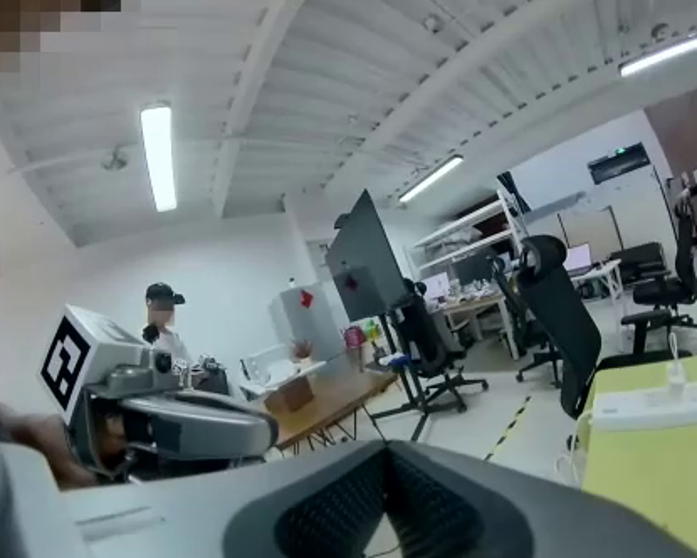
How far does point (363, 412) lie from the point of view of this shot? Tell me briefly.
That's 2.38 m.
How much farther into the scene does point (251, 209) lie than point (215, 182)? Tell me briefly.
By about 0.68 m.
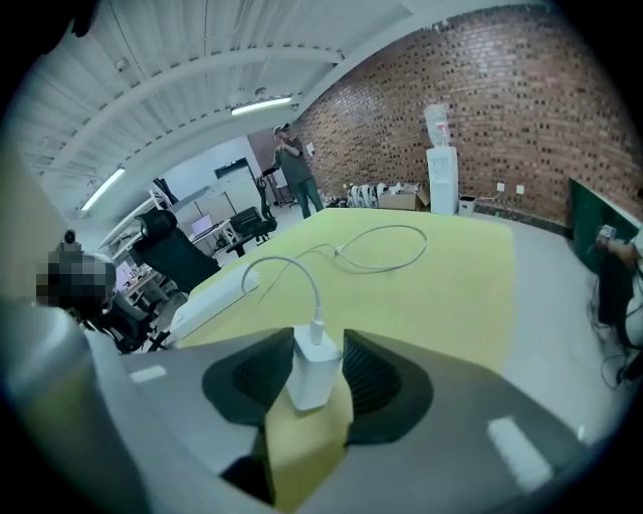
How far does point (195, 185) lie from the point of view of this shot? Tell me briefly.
That's 4.82 m.
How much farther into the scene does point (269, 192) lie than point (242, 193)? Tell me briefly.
By about 2.39 m.
